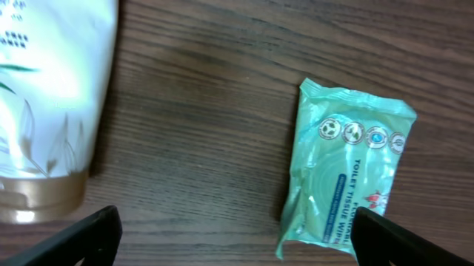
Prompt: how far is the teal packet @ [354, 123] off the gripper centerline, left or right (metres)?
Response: Right by 0.077 metres.

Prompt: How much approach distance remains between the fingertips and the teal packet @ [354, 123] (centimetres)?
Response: 7.2 centimetres.

